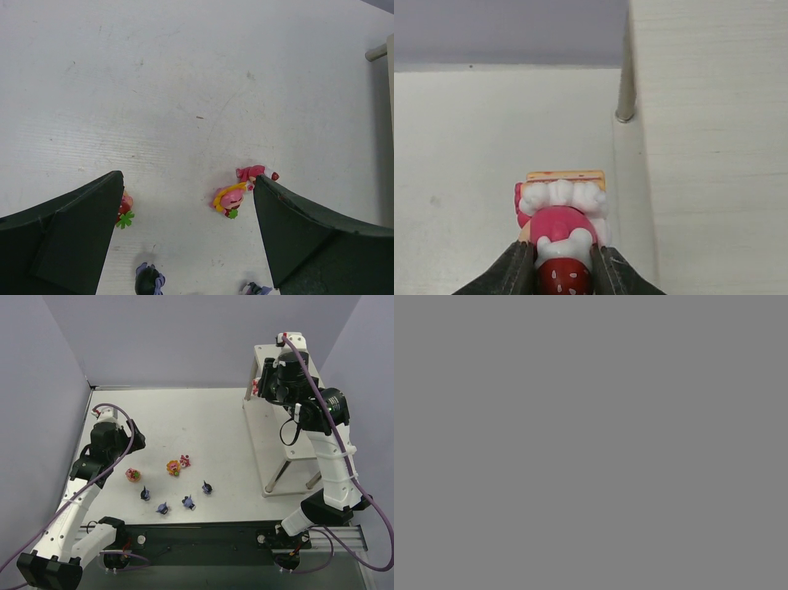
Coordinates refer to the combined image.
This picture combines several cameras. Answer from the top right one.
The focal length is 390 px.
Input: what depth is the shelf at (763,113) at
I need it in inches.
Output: 11.3 inches
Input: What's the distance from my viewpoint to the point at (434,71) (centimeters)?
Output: 72.3 centimeters
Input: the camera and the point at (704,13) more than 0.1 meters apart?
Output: yep
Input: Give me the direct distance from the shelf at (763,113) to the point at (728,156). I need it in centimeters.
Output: 4.5 centimeters
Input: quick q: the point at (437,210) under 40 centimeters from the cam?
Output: nope
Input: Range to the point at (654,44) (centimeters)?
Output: 31.0 centimeters
